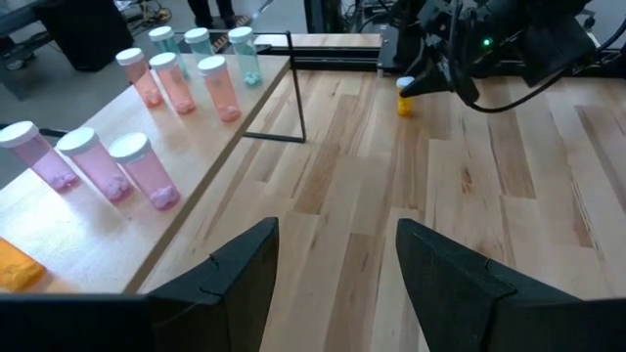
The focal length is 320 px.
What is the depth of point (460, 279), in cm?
7.0
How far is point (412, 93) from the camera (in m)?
0.498
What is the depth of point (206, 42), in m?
0.349
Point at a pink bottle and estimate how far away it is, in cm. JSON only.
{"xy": [22, 140], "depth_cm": 24.3}
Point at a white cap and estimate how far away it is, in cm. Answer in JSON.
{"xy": [129, 148], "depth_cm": 21.2}
